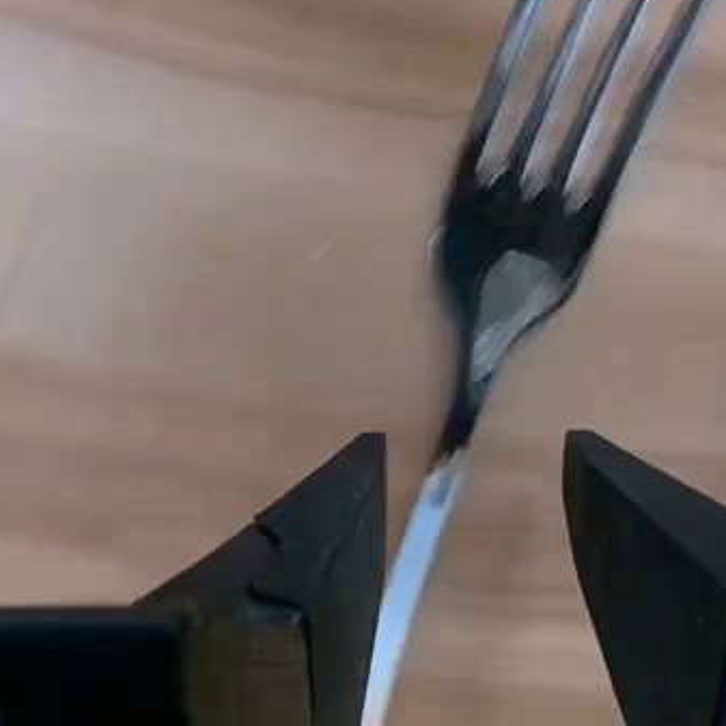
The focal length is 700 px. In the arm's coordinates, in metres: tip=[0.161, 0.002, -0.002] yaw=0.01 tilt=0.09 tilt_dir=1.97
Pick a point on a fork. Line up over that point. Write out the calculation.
Fork: pixel (522, 220)
Spot straight below the gripper: (477, 410)
Offset right in the picture ≈ 0.007 m
Offset up in the picture ≈ 0.035 m
Picture right, in the arm's axes = (cos(yaw), sin(yaw)) = (cos(0.01), sin(0.01)) = (1.000, 0.010)
Picture up, in the arm's axes = (-sin(yaw), cos(yaw)) = (-0.010, 1.000)
Move = offset right × picture right + offset up × picture up = 0.007 × (1.000, 0.010) + 0.035 × (-0.010, 1.000) = (0.007, 0.035) m
Goal = tip + move = (0.161, 0.002) + (0.007, 0.035) = (0.168, 0.037) m
Length of the move = √(0.007² + 0.035²) = 0.036 m
Lined up already (within 0.02 m)? 0.036 ≥ 0.02, so no
